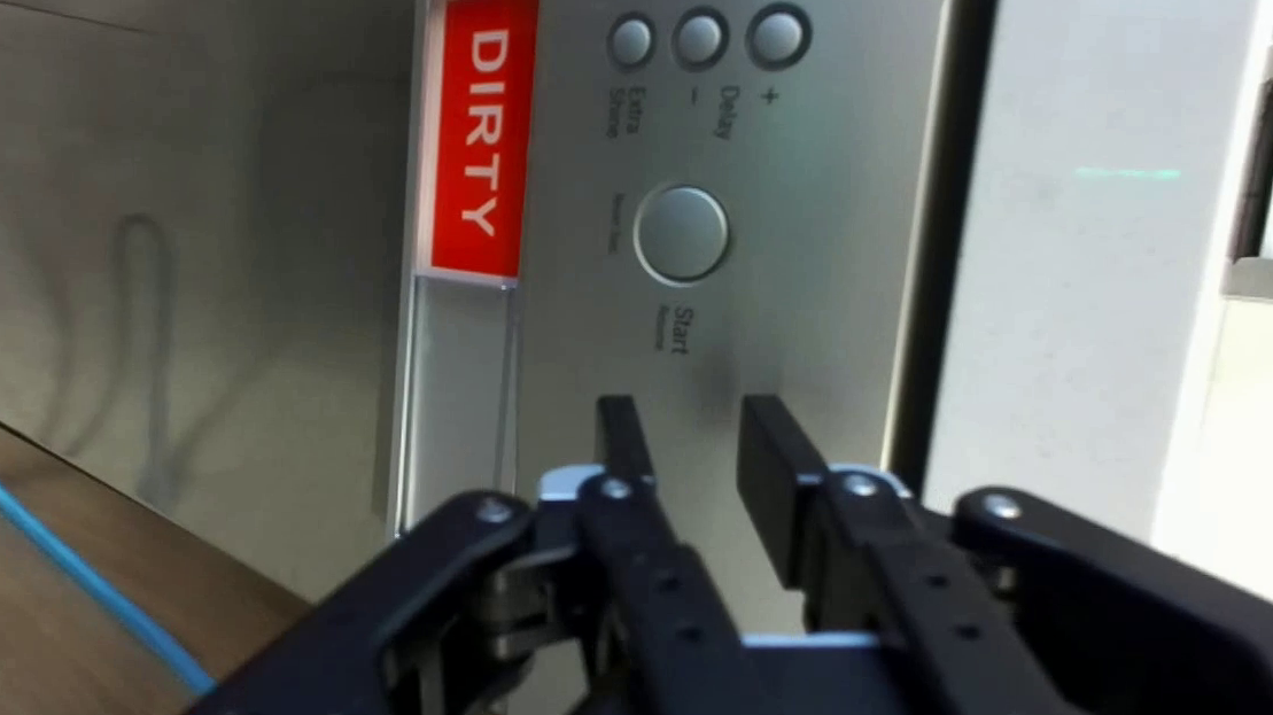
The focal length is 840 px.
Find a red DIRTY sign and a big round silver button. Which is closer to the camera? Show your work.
Red DIRTY sign: at (483, 131), depth ≈ 23.1 cm
Big round silver button: at (682, 234), depth ≈ 19.1 cm
Comparison: 19.1 < 23.1
Answer: big round silver button
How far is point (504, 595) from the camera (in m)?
0.116
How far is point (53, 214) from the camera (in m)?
0.451
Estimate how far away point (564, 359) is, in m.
0.214
